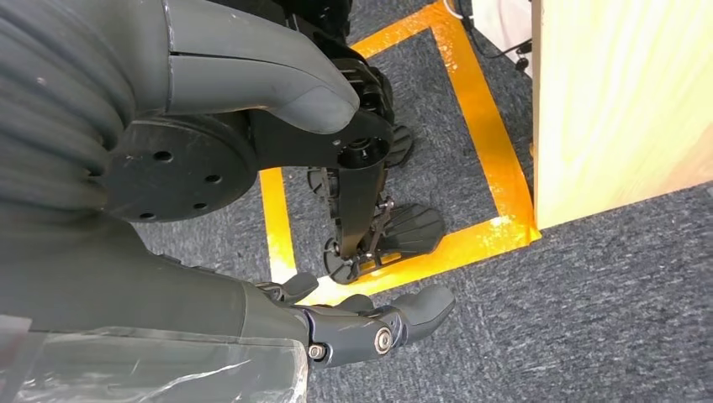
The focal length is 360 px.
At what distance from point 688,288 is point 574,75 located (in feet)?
1.84

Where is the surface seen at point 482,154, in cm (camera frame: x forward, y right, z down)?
(82.8, 29.1, -12.0)

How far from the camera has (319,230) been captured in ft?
3.15

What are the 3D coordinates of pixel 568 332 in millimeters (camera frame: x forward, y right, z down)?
(655, 390, 232)

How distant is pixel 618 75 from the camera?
294 millimetres

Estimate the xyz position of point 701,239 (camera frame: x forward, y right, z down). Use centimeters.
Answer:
(61.7, 59.6, 5.8)

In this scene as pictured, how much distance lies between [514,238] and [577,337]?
20.7cm

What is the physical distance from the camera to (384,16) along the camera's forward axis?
1081 millimetres

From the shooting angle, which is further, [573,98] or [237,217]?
[237,217]

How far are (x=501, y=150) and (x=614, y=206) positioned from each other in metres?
0.24

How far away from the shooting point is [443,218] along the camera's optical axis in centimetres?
81.7

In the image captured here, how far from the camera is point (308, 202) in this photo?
99.8 centimetres

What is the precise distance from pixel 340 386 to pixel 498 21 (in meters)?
0.89

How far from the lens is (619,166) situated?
1.596 feet

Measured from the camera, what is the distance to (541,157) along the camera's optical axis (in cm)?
41.1

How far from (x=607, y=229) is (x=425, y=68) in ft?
1.90

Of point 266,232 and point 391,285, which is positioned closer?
point 391,285

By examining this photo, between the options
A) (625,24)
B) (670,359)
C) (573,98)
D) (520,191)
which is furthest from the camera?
(520,191)

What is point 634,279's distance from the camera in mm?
638

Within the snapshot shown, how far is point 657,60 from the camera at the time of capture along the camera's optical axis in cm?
28.8

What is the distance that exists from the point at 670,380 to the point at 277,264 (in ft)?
2.74

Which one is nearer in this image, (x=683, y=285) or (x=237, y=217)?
(x=683, y=285)

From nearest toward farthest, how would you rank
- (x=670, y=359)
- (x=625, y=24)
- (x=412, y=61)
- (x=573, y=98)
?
(x=625, y=24) → (x=573, y=98) → (x=670, y=359) → (x=412, y=61)
